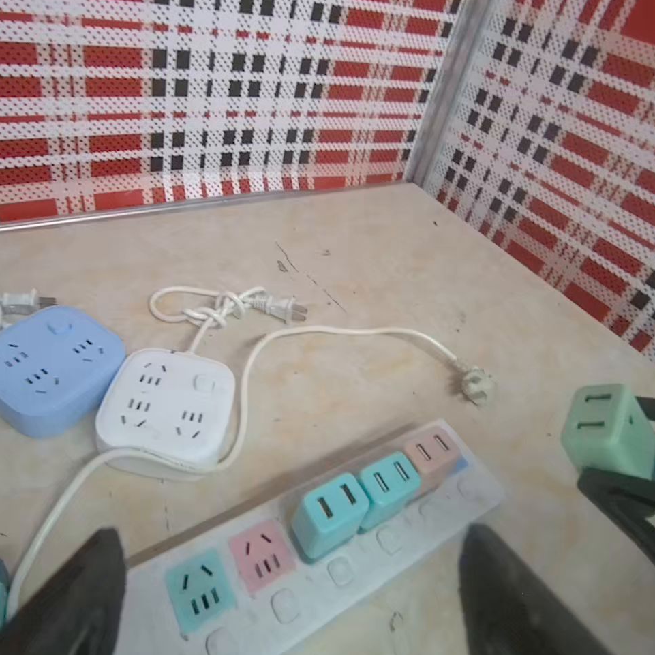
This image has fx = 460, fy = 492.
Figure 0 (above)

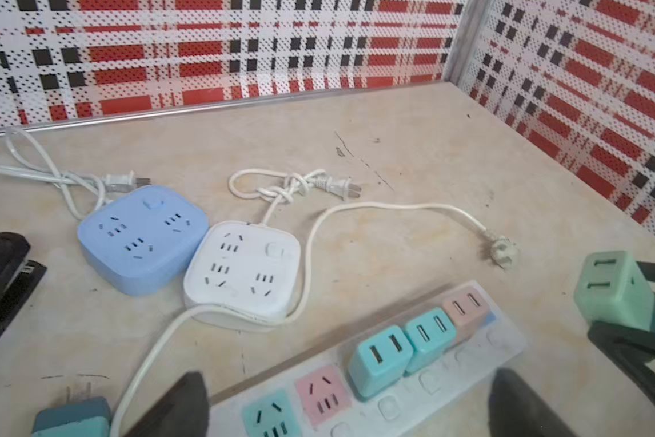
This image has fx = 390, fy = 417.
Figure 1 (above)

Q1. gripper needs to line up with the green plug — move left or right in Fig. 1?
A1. right

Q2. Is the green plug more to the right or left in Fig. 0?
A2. right

